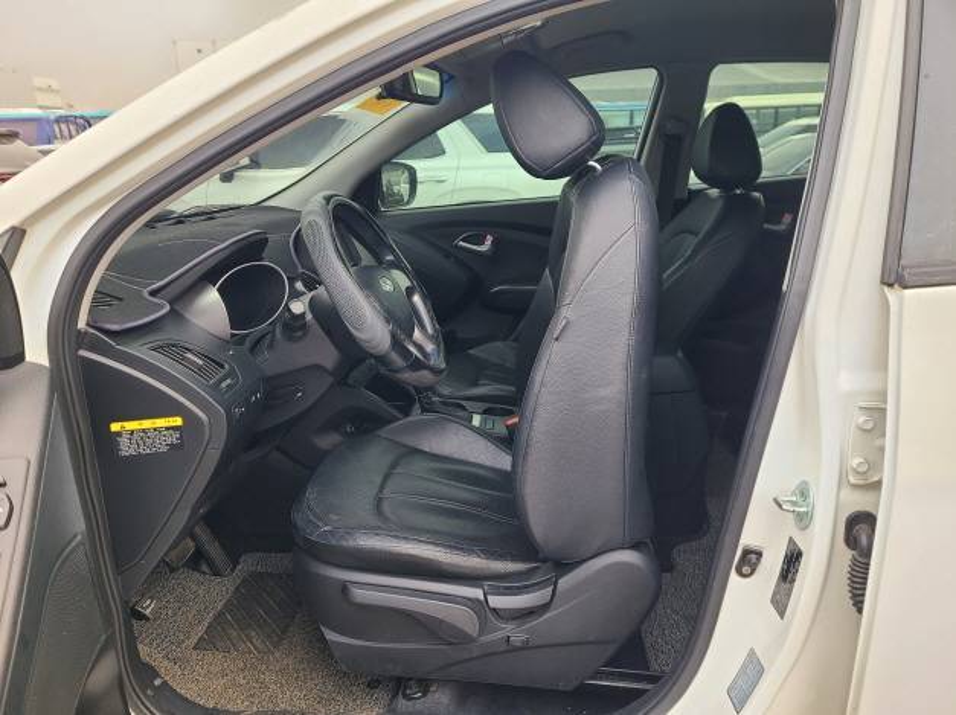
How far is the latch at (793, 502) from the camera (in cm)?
87.5
